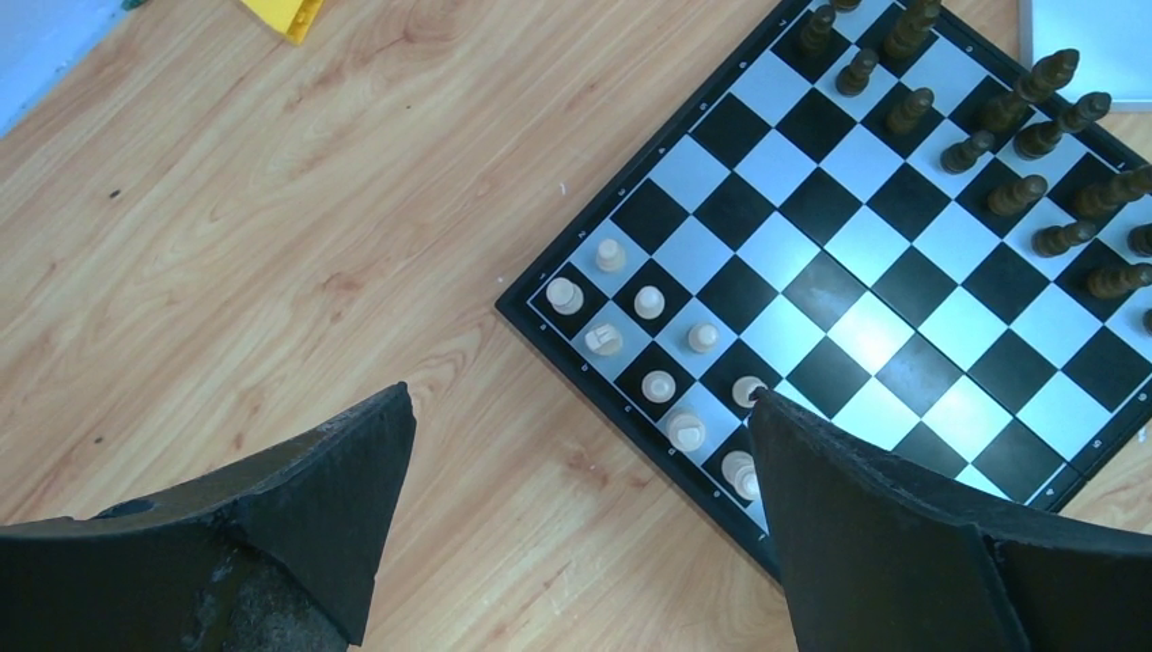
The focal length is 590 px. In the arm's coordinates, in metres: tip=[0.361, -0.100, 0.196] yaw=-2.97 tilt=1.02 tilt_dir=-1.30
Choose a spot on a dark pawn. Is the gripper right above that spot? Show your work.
Dark pawn: at (962, 155)
Where the gripper would land: (627, 400)
Offset right in the image ≈ 0.167 m
Offset up in the image ≈ 0.123 m
Image right, in the arm's axes = (cos(yaw), sin(yaw)) = (cos(-2.97), sin(-2.97)) = (-0.985, -0.171)
Image up, in the arm's axes = (-sin(yaw), cos(yaw)) = (0.171, -0.985)
Move = offset right × image right + offset up × image up = 0.167 × (-0.985, -0.171) + 0.123 × (0.171, -0.985) = (-0.143, -0.150) m
New position = tip + move = (0.361, -0.100) + (-0.143, -0.150) = (0.218, -0.250) m
Distance to move = √((-0.143)² + (-0.150)²) = 0.207 m
Lined up (within 0.02 m)? 0.207 ≥ 0.02, so no
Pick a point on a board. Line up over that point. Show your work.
Board: at (789, 216)
Where the gripper would land: (627, 400)
Offset right in the image ≈ 0.086 m
Offset up in the image ≈ 0.098 m
Image right, in the arm's axes = (cos(yaw), sin(yaw)) = (cos(-2.97), sin(-2.97)) = (-0.985, -0.171)
Image up, in the arm's axes = (-sin(yaw), cos(yaw)) = (0.171, -0.985)
Move = offset right × image right + offset up × image up = 0.086 × (-0.985, -0.171) + 0.098 × (0.171, -0.985) = (-0.068, -0.111) m
New position = tip + move = (0.361, -0.100) + (-0.068, -0.111) = (0.293, -0.211) m
Distance to move = √((-0.068)² + (-0.111)²) = 0.130 m
Lined up before the move (within 0.02 m)? 0.130 ≥ 0.02, so no
